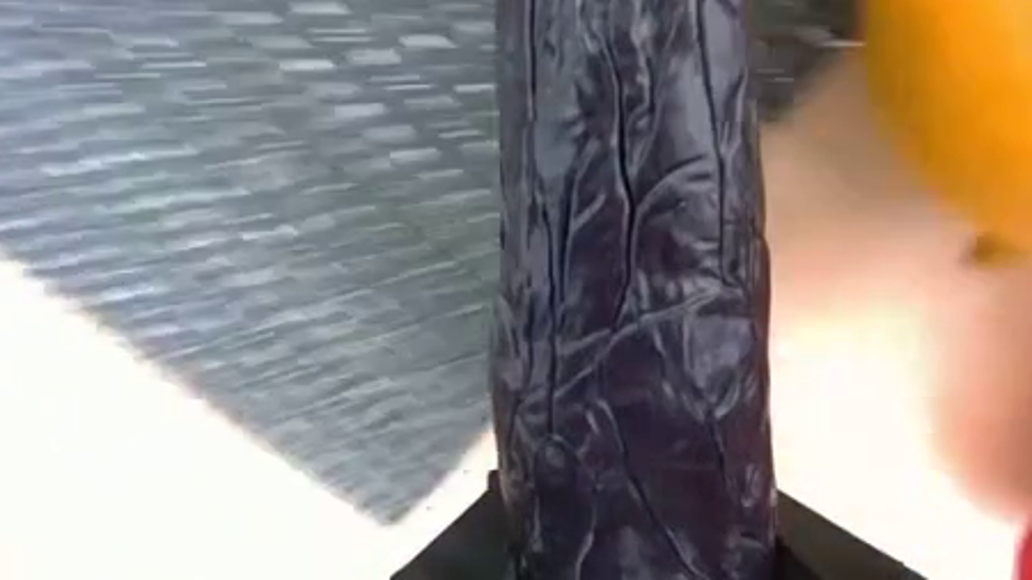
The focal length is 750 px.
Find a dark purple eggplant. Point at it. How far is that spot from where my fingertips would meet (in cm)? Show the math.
Where the fingertips would meet: pixel (636, 500), depth ≈ 10.9 cm
Dark purple eggplant: pixel (629, 301), depth ≈ 7.6 cm
Ahead = object depth - fingertip depth = 7.6 - 10.9 = -3.3 cm
Right of the fingertips ≈ -0.4 cm
Down from the fingertips ≈ -2.6 cm
Total distance = √(ahead² + right² + down²) = √((-3.3)² + (-0.4)² + (-2.6)²) = 4.2 cm
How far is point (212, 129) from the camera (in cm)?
12.0
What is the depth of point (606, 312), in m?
0.076
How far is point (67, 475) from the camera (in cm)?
16.6
